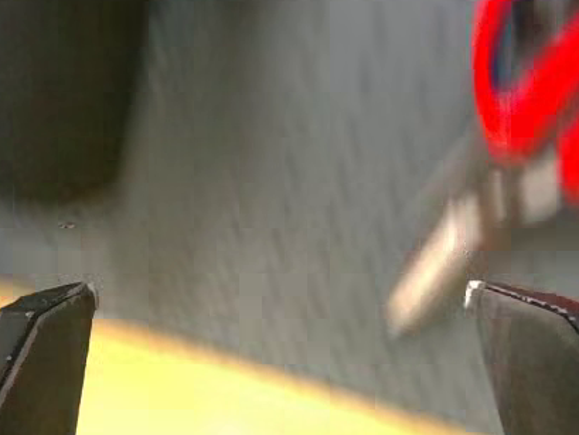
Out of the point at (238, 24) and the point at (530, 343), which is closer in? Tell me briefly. Should be the point at (530, 343).
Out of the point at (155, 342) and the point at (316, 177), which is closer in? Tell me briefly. Should be the point at (316, 177).
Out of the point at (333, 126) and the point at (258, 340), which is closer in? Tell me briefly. Should be the point at (333, 126).
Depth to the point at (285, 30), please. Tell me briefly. I'd estimate 24.3 centimetres.
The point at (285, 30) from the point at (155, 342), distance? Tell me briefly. I'd say 22.5 centimetres.
